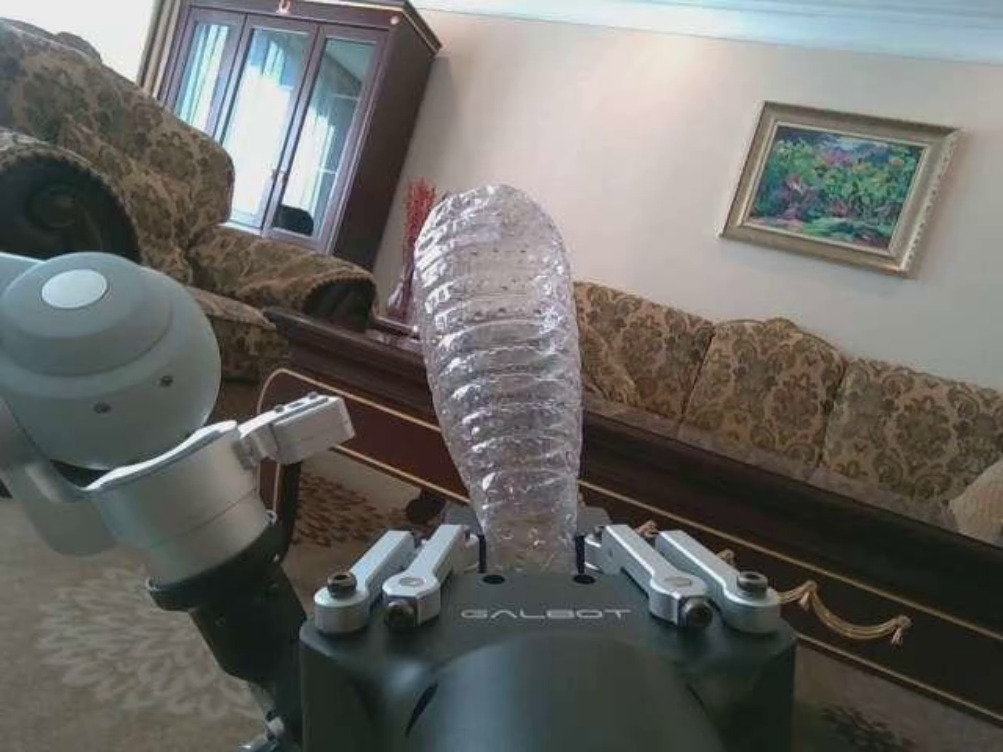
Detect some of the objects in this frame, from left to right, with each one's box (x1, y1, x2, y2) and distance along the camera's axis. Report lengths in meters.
brown patterned sofa: [0, 20, 375, 382], 1.603 m
beige cushion: [60, 121, 193, 284], 1.813 m
dark wooden cabinet: [160, 0, 440, 268], 3.320 m
beige cushion: [188, 287, 288, 381], 1.571 m
brown patterned sofa: [575, 282, 1003, 544], 2.505 m
beige cushion: [575, 282, 713, 421], 2.694 m
beige cushion: [679, 318, 845, 478], 2.516 m
framed painting: [721, 102, 958, 276], 2.715 m
beige cushion: [821, 359, 1003, 506], 2.311 m

